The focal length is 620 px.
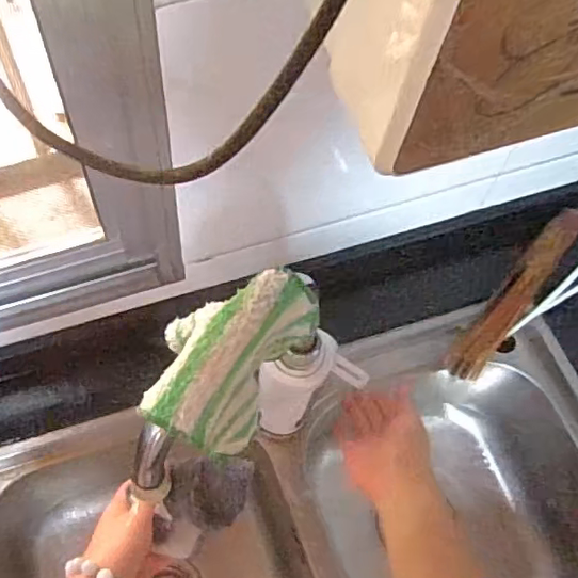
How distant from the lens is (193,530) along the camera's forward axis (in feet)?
1.664

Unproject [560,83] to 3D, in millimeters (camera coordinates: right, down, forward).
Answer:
(102, -76, 270)

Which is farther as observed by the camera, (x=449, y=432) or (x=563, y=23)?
(x=449, y=432)

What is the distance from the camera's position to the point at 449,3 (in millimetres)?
211

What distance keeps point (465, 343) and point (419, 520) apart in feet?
0.977

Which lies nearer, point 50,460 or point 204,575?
point 50,460

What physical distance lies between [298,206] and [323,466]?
1.095 feet

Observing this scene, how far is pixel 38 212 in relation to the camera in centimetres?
71.8

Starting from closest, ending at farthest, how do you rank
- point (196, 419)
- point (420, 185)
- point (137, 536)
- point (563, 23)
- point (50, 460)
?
point (563, 23), point (196, 419), point (137, 536), point (50, 460), point (420, 185)

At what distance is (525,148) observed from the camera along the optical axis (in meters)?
0.778

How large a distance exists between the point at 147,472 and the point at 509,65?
298mm

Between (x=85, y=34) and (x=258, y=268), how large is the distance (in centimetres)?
34.7

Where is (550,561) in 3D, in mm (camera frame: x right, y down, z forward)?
(319, 338, 770)

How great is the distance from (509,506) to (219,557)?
1.270 ft

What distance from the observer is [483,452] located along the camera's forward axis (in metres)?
0.863

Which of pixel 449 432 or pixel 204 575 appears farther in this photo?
pixel 449 432

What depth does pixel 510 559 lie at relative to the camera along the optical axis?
2.670 ft

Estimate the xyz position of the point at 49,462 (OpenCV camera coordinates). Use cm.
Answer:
(-28.6, 20.7, 68.7)

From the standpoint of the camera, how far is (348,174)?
2.395 ft

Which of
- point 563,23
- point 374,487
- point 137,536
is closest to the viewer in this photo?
point 563,23

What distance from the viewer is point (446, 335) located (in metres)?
0.759

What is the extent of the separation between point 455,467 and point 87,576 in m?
0.599

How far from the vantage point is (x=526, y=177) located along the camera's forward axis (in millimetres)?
792
